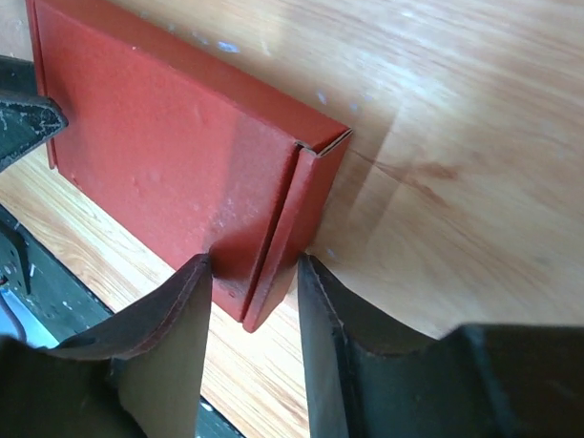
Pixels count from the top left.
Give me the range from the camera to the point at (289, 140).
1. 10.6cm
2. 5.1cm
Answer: 1
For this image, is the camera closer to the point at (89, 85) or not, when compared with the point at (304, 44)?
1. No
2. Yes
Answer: 1
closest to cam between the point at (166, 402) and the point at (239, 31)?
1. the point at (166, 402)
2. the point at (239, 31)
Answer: 1
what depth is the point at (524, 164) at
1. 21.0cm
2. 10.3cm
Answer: 2
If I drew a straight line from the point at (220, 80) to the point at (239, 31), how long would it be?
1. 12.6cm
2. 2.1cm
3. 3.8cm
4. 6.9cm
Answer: 2
